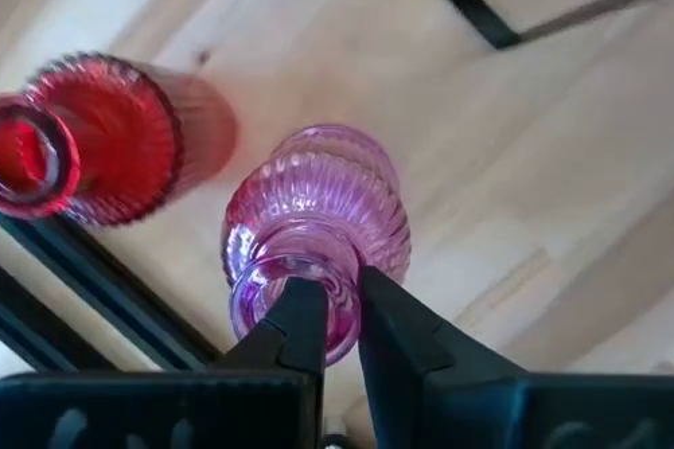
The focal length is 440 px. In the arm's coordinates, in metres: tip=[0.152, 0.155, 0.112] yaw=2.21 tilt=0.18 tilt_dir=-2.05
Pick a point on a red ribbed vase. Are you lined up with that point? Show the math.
Red ribbed vase: pixel (74, 137)
Going straight down, the gripper lands at: (345, 286)
Offset right in the picture ≈ -0.068 m
Offset up in the picture ≈ 0.038 m
Picture right, in the arm's axes = (cos(yaw), sin(yaw)) = (cos(2.21), sin(2.21)) = (-0.597, 0.803)
Picture up, in the arm's axes = (-sin(yaw), cos(yaw)) = (-0.803, -0.597)
Move = offset right · picture right + offset up · picture up = -0.068 · (-0.597, 0.803) + 0.038 · (-0.803, -0.597) = (0.010, -0.077) m
New position = tip + move = (0.152, 0.155) + (0.010, -0.077) = (0.162, 0.078) m
Distance to move = √(0.010² + (-0.077)²) = 0.078 m
Lined up (within 0.02 m)? 0.078 ≥ 0.02, so no
